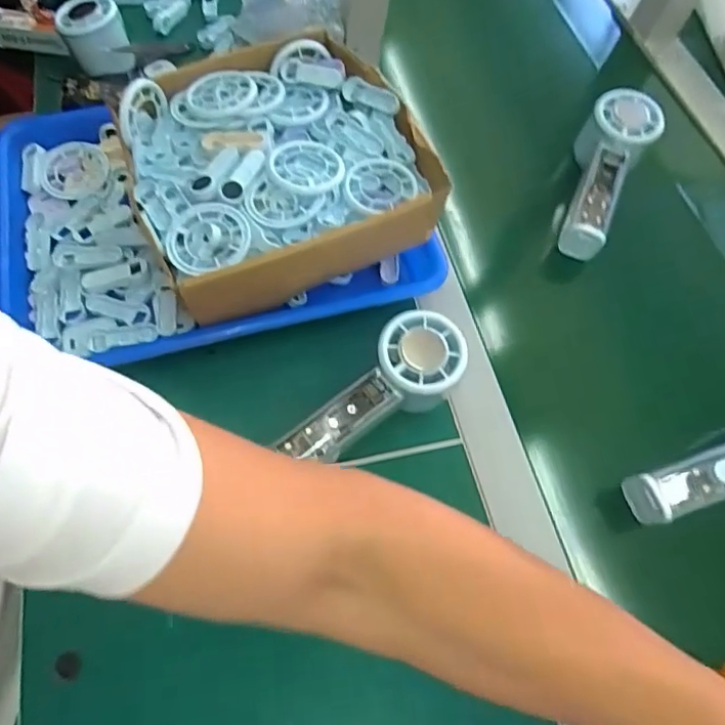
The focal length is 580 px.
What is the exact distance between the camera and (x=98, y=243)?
1.447 ft

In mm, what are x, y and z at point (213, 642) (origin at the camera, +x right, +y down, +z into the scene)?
(-94, 170, 379)

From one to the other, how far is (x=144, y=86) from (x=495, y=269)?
985 millimetres

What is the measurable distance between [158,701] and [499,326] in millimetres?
1101

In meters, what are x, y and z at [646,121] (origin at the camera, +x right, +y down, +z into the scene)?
(0.245, -0.212, 0.503)

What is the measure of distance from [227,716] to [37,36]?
585 mm

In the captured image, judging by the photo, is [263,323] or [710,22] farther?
[710,22]

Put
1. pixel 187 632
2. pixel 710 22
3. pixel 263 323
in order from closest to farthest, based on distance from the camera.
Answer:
pixel 187 632
pixel 263 323
pixel 710 22

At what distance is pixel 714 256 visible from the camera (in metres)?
1.096

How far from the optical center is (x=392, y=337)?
39.3 centimetres

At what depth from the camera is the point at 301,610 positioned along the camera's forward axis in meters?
0.244

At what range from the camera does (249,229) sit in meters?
0.398

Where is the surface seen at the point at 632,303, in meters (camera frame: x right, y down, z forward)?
(0.537, -0.129, 1.210)

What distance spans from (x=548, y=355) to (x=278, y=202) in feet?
3.341

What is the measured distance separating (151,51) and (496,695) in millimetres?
574

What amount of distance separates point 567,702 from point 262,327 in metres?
0.275

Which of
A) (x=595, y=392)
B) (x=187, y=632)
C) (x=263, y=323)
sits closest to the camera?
(x=187, y=632)

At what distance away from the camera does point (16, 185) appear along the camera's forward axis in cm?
46.9

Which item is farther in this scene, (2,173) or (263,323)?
(2,173)

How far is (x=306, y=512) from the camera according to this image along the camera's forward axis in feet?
0.757

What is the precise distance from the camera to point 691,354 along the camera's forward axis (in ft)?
3.863

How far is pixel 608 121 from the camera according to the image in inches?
19.75

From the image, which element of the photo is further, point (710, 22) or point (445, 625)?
point (710, 22)
